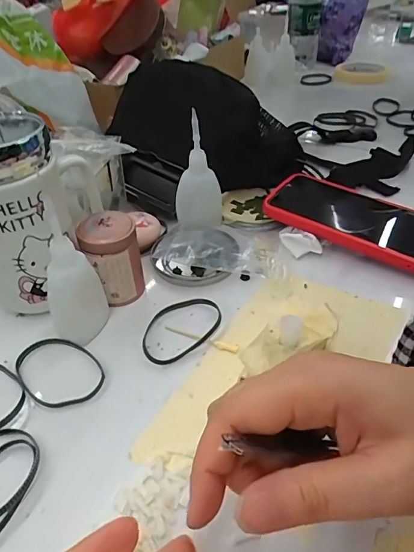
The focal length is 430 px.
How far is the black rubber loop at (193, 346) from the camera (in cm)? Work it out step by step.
Edges: (143, 352), (216, 304)
Actual size: about 6.7 cm
Size in the image = sqrt((216 - 143)^2 + (352 - 304)^2) = 87 px
Depth = focal length * actual size / size in the image = 430 * 6.7 / 87 = 33.1 cm
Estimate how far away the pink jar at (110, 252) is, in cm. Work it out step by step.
Edges: (101, 212), (125, 305)
Actual size: about 7.7 cm
Size in the image = sqrt((125 - 101)^2 + (305 - 212)^2) = 96 px
Depth = focal length * actual size / size in the image = 430 * 7.7 / 96 = 34.5 cm
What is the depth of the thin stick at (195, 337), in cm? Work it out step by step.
Edges: (165, 328), (238, 349)
Actual size: about 5.7 cm
Size in the image = sqrt((238 - 165)^2 + (349 - 328)^2) = 76 px
Depth = focal length * actual size / size in the image = 430 * 5.7 / 76 = 32.2 cm
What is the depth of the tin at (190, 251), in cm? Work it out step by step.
Edges: (150, 254), (240, 253)
Actual size: about 8.1 cm
Size in the image = sqrt((240 - 150)^2 + (254 - 253)^2) = 90 px
Depth = focal length * actual size / size in the image = 430 * 8.1 / 90 = 38.7 cm
